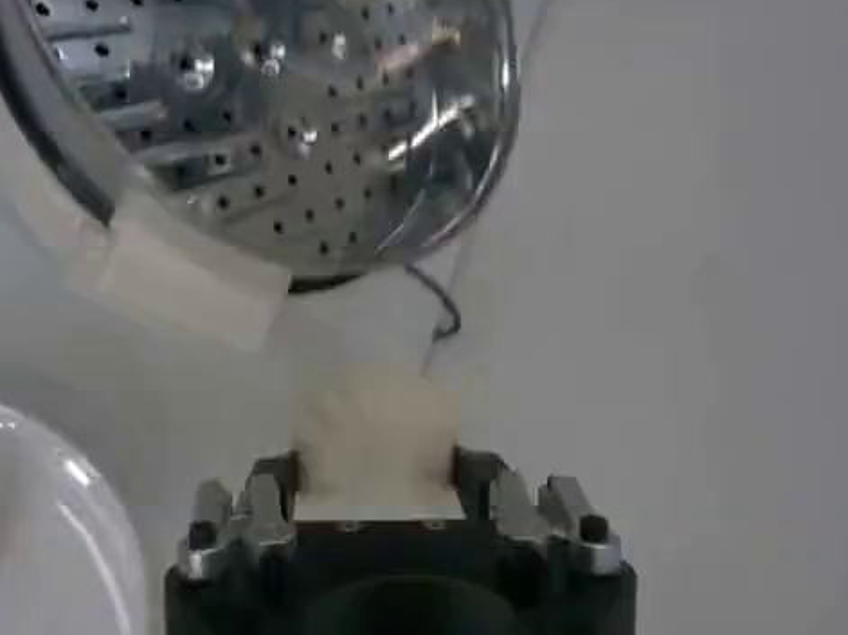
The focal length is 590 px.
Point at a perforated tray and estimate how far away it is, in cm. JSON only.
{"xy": [292, 96], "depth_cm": 35.4}
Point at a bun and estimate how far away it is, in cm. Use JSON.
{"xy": [375, 434], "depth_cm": 20.0}
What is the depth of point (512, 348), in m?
0.611
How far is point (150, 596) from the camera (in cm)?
40.3
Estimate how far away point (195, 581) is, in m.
0.119
